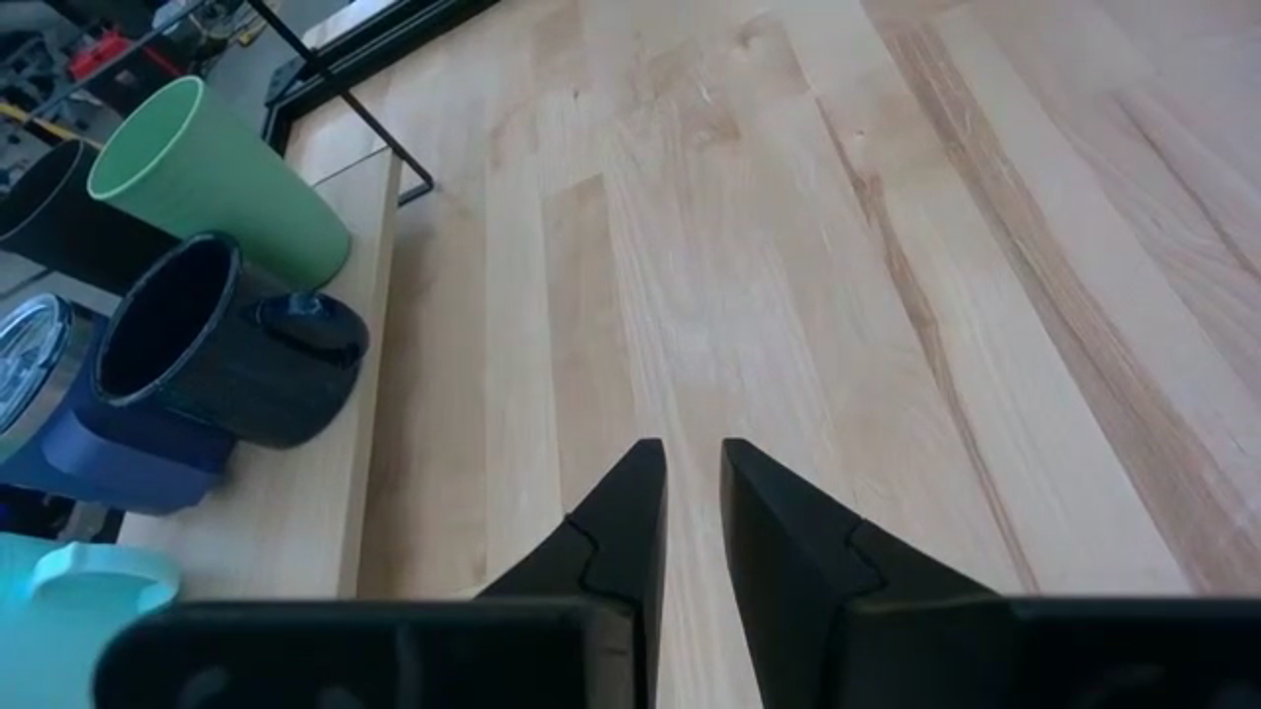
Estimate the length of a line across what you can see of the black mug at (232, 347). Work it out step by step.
Physical size ≈ 8.0 cm
Opposite edges: (208, 421), (259, 270)
Size in the image = √((259 − 208)² + (421 − 270)²) = 159 px
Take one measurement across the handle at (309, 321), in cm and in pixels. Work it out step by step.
Physical size ≈ 5.8 cm
Opposite edges: (264, 299), (363, 349)
Size in the image = √((363 − 264)² + (349 − 299)²) = 111 px
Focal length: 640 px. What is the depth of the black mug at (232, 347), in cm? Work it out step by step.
Depth = focal length × physical size ÷ size in the image = 640 × 8.0 ÷ 159 = 32.2 cm
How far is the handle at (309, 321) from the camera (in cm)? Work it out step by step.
Depth = focal length × physical size ÷ size in the image = 640 × 5.8 ÷ 111 = 33.4 cm
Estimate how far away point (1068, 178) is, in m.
0.287
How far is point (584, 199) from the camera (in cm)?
42.3
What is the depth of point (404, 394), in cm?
41.4
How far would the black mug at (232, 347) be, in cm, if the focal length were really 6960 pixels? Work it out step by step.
Depth = focal length × physical size ÷ size in the image = 6960 × 8.0 ÷ 159 = 350.2 cm
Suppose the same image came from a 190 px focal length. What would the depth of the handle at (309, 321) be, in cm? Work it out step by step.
Depth = focal length × physical size ÷ size in the image = 190 × 5.8 ÷ 111 = 9.9 cm
